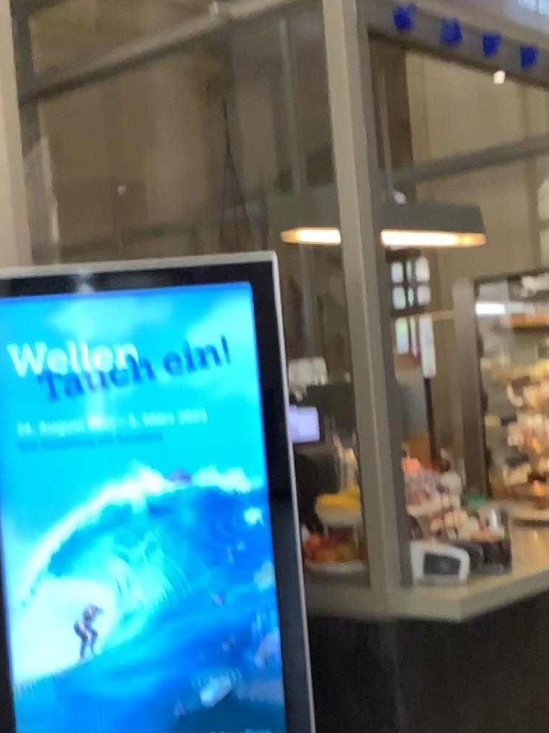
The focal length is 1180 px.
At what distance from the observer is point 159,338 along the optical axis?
2.76 meters

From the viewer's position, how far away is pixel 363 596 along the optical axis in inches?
115

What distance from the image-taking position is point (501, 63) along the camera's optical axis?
3.51 meters

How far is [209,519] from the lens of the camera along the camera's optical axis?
2748 mm

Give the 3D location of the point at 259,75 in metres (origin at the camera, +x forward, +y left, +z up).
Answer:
(3.90, 0.05, 0.95)

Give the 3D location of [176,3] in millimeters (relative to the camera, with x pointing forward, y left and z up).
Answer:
(3868, 312, 1166)

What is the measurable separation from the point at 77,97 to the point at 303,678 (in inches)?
82.2

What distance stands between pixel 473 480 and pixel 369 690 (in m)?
1.36

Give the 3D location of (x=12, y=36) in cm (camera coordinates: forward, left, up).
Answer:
(319, 69, 87)

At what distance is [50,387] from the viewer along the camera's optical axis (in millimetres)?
2752

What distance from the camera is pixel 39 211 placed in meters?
3.24

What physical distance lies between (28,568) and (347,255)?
41.8 inches

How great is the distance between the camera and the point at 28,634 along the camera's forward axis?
8.93 feet

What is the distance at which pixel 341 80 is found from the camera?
9.51 feet

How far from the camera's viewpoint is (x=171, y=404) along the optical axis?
2751 millimetres
